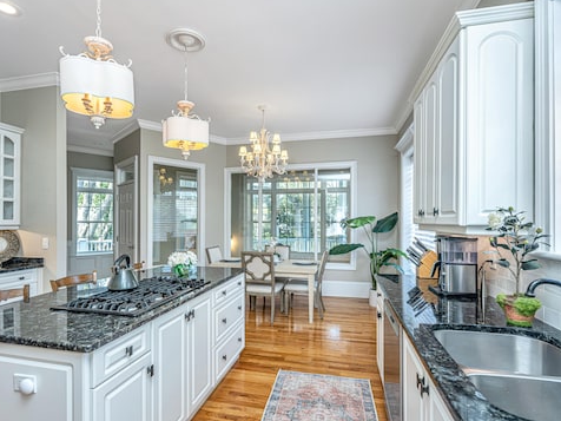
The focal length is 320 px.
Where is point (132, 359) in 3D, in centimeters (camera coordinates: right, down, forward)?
(-71, 71, 145)

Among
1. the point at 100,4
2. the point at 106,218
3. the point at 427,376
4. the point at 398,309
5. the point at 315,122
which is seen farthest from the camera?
the point at 106,218

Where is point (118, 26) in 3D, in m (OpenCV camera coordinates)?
(-1.33, -1.50, 2.55)

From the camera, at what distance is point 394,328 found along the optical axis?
1.89 m

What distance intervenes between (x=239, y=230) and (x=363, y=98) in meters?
3.36

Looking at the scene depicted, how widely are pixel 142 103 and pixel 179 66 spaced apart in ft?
4.45

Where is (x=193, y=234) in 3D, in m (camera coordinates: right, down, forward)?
(-1.62, 0.44, 5.76)

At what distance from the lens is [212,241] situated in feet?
19.5

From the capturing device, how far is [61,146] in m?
3.38

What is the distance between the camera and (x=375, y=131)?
5.63 m

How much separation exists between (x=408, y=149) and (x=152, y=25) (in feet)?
12.0

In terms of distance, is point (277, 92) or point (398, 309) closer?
point (398, 309)

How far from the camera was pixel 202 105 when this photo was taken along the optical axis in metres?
4.36

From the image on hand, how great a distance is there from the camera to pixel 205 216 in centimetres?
583

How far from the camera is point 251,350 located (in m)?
3.32

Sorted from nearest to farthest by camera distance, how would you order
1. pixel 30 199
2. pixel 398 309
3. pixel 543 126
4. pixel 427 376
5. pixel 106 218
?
pixel 427 376 < pixel 543 126 < pixel 398 309 < pixel 30 199 < pixel 106 218

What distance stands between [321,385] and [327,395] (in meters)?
0.16

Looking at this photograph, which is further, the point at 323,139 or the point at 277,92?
the point at 323,139

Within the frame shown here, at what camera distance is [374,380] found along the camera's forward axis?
277 cm

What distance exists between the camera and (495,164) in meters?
1.63

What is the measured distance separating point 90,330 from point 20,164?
3.11 meters

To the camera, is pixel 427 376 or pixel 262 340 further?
pixel 262 340

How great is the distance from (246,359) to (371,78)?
10.8ft
